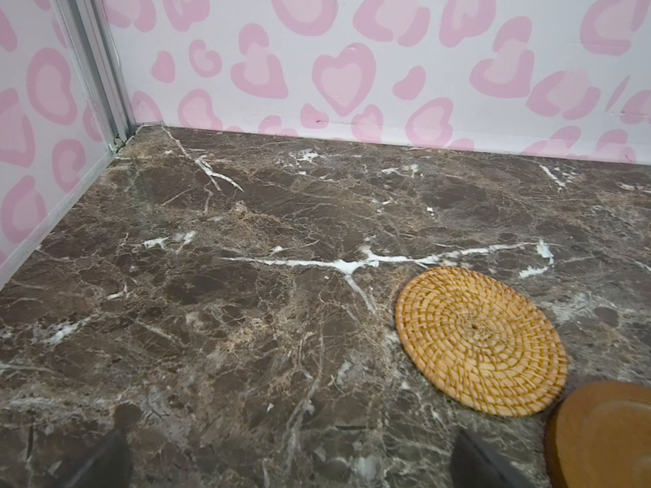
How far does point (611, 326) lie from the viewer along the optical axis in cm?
26.0

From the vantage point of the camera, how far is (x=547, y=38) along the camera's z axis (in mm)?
388

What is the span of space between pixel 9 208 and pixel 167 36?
24.5cm

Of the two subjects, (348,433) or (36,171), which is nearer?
(348,433)

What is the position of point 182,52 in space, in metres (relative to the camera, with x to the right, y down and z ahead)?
(-0.173, -0.214, 0.392)

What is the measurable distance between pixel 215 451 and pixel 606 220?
388 millimetres

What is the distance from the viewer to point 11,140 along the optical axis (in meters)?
0.29

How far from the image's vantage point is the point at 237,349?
21.2 cm

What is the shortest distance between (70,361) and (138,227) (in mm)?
122

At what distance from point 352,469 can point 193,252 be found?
7.30 inches

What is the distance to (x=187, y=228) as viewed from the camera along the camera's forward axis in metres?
0.29

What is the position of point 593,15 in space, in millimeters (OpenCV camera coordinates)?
(264, -213, 377)

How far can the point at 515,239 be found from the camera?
1.044 feet

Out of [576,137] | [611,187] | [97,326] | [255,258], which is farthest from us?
[576,137]

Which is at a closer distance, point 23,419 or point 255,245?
point 23,419

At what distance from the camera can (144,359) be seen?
20.0 cm

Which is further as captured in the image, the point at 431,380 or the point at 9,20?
the point at 9,20

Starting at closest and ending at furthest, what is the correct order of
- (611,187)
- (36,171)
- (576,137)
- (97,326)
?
(97,326) < (36,171) < (611,187) < (576,137)

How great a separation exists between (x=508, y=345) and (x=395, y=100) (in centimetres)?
29.9

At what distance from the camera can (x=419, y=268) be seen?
0.28m

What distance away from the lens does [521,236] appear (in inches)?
12.67

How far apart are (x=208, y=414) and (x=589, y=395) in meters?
0.22

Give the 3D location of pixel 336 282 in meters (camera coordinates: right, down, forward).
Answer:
(0.006, 0.028, 0.262)
